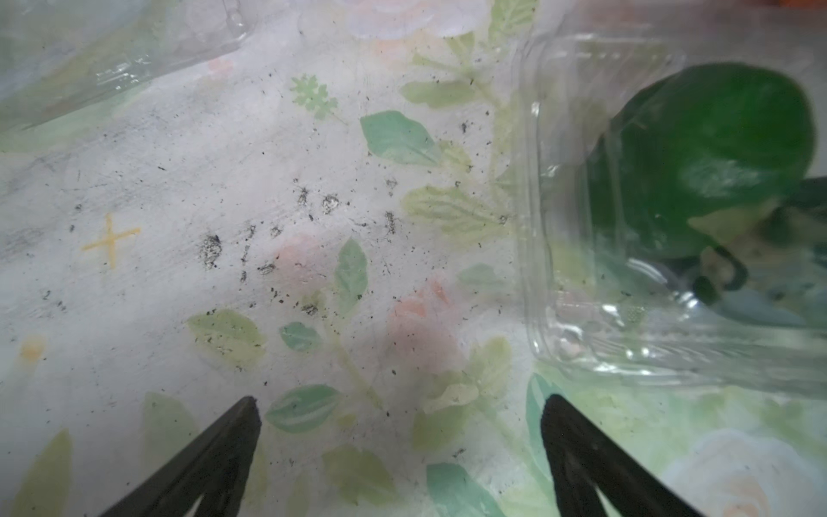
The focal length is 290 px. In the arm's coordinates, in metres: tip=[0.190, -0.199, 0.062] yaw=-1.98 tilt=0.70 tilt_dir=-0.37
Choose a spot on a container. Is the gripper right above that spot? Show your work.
Container: at (604, 255)
Where the gripper would land: (408, 383)
Gap right in the image ≈ 0.104 m
Gap up in the image ≈ 0.059 m
Image right, in the arm's axes = (cos(yaw), sin(yaw)) = (cos(-1.98), sin(-1.98)) = (-0.398, -0.917)
Image up, in the arm's axes = (-sin(yaw), cos(yaw)) = (0.917, -0.398)
Move = gap right · image right + gap up · image up = 0.104 · (-0.398, -0.917) + 0.059 · (0.917, -0.398) = (0.013, -0.119) m
Goal = tip + move = (0.190, -0.199) + (0.013, -0.119) = (0.203, -0.318) m
Distance to move = √(0.013² + (-0.119)²) = 0.120 m
Lined up (within 0.02 m)? 0.120 ≥ 0.02, so no
